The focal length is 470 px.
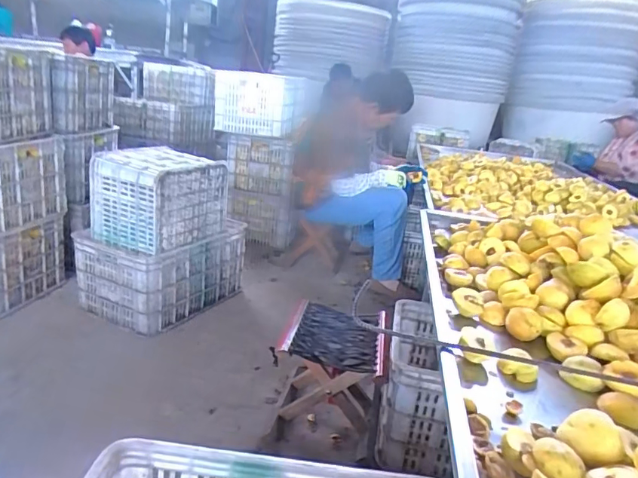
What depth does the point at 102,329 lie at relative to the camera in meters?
1.500

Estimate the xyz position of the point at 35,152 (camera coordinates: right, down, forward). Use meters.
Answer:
(-0.905, -0.275, 1.513)

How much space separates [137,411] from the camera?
1210mm

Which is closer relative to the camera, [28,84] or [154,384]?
[154,384]

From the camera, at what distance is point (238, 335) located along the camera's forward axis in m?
1.575

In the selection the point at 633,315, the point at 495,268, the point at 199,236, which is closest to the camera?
the point at 633,315

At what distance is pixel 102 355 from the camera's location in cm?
135.2

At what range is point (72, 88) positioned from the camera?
1.724 metres

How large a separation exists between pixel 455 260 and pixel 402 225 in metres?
0.765

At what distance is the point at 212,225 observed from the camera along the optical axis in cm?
167.8

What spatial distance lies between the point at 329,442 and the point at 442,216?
876 millimetres

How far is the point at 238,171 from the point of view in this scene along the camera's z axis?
7.456 feet

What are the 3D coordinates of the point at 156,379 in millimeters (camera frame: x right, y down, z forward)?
(-442, 383, 1291)

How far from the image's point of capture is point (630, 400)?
727 millimetres

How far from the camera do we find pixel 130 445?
70.4cm

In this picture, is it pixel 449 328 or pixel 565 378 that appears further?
pixel 449 328

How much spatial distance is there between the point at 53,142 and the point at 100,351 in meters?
0.739

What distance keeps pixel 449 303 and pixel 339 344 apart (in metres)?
0.280

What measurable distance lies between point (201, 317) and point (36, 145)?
30.19 inches

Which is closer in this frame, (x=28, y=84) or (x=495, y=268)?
(x=495, y=268)

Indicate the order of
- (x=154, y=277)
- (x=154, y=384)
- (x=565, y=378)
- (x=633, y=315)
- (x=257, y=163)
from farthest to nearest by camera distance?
1. (x=257, y=163)
2. (x=154, y=277)
3. (x=154, y=384)
4. (x=633, y=315)
5. (x=565, y=378)

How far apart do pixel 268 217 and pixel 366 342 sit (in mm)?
1221

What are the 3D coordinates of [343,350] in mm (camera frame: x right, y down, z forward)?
(58, 264, 1117)
